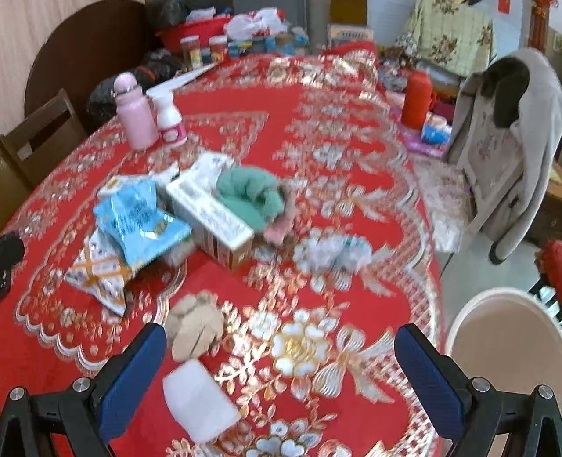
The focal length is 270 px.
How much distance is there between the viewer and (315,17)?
200.7 centimetres

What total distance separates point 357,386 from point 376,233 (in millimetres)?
172

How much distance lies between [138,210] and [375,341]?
0.276 meters

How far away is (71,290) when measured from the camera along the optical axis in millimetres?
264

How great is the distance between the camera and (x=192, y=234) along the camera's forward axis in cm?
27.6

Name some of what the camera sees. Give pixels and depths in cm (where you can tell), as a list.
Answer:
- green cloth [252, 192]: 28.5 cm
- coat-draped chair [507, 148]
- white patterned wrapper [103, 271]: 23.7 cm
- white wad [199, 399]: 15.9 cm
- blue snack bag [142, 223]: 26.7 cm
- brown crumpled paper [195, 324]: 19.0 cm

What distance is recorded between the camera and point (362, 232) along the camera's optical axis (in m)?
0.302

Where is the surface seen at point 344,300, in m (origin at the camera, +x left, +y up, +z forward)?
(-0.060, -0.067, 0.243)

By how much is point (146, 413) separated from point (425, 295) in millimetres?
286

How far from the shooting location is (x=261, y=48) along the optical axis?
926 mm

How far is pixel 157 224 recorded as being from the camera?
10.47 inches

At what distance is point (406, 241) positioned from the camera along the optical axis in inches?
11.36

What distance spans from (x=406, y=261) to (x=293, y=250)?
0.406 ft

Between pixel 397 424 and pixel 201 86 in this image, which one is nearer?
pixel 397 424

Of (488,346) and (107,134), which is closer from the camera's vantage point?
(488,346)

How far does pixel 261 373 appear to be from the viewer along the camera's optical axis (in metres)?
0.200

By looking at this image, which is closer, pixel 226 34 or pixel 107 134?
pixel 107 134

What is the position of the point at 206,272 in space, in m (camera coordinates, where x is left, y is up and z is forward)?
(0.078, -0.046, 0.275)
